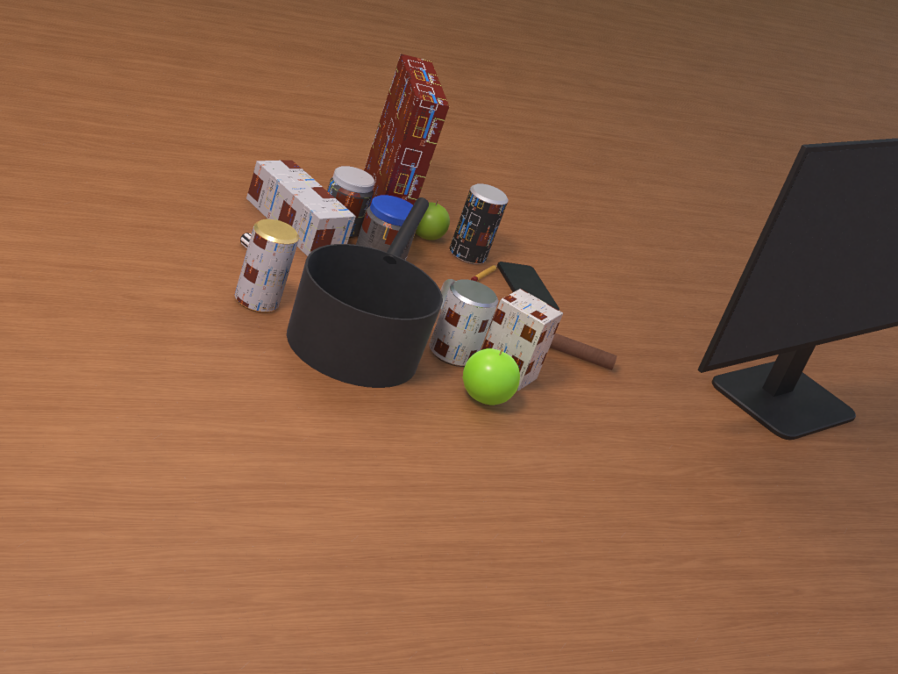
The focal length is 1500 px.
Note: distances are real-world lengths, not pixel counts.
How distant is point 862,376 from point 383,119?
0.942 meters

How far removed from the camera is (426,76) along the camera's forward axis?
244.5 centimetres

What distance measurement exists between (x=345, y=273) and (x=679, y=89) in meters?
1.794

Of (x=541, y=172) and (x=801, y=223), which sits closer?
(x=801, y=223)

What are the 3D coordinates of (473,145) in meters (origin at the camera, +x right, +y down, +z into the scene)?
(0.050, -0.381, 2.981)

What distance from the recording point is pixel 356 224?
243.6 centimetres

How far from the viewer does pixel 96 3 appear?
9.828 feet

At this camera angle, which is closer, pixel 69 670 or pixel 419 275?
pixel 69 670

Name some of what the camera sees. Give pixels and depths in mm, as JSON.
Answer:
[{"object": "can", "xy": [478, 224], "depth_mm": 2472}, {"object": "pot", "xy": [371, 289], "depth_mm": 2211}]

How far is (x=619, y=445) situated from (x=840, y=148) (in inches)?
20.33

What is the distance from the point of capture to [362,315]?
6.603 feet

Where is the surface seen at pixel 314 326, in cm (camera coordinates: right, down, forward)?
(-18.4, -1.4, 205.1)

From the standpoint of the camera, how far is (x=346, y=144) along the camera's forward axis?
278.4cm

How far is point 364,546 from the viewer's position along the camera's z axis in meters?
1.769

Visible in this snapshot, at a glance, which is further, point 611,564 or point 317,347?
point 317,347

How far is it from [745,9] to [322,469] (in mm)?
3256

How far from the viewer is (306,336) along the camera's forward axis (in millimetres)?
2066

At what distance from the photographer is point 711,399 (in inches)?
93.15
